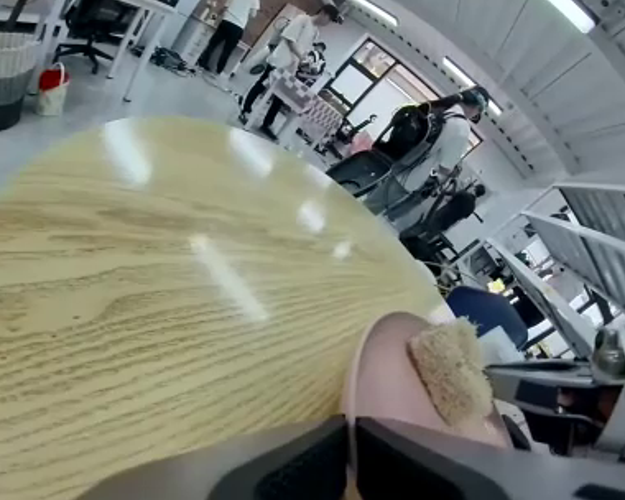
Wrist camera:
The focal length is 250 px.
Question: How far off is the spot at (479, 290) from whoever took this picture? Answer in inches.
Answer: 41

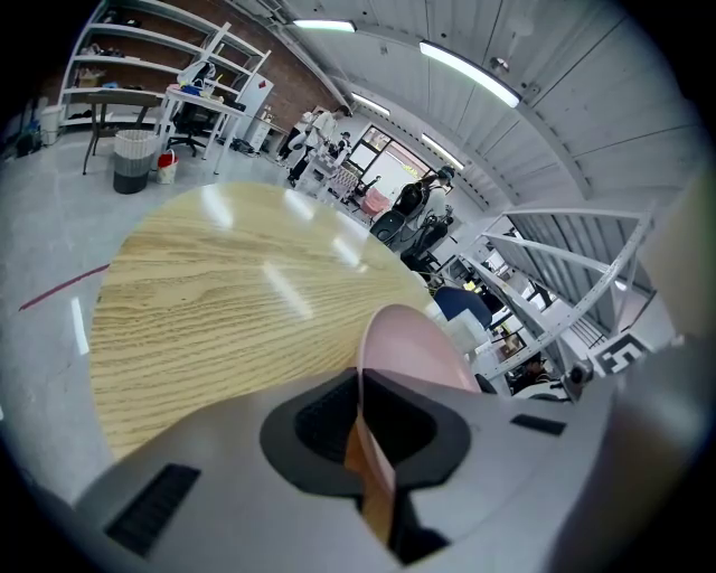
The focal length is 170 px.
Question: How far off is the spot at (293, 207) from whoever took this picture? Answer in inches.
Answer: 12

